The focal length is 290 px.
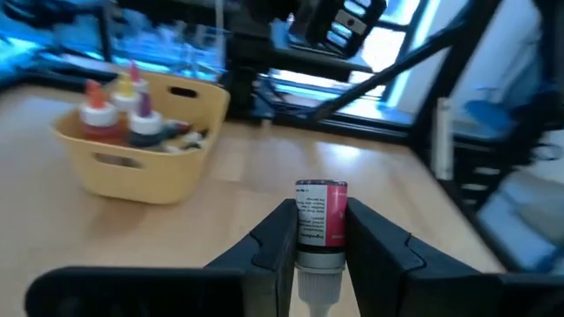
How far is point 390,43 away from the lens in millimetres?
2989

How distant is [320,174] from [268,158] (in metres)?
0.083

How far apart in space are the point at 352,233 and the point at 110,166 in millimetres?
270

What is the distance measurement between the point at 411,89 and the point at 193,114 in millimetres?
2991

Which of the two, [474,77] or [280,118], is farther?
[474,77]

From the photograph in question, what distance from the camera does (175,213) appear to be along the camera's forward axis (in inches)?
12.21

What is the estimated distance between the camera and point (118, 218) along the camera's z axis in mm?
289

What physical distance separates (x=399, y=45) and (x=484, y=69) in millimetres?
870

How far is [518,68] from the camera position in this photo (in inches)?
111.04

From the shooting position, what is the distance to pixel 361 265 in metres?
0.077

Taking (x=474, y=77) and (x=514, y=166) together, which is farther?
(x=474, y=77)

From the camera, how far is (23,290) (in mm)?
216

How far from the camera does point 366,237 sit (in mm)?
75

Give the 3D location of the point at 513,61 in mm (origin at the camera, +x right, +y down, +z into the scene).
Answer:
(2287, -1003, 2824)

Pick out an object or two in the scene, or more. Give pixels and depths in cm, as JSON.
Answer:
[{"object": "red food coloring bottle", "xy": [322, 223], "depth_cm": 9.2}]

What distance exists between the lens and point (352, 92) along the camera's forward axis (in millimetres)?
519

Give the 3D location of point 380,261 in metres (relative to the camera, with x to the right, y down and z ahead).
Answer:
(0.022, 0.023, 0.066)

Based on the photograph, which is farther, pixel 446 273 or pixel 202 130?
pixel 202 130
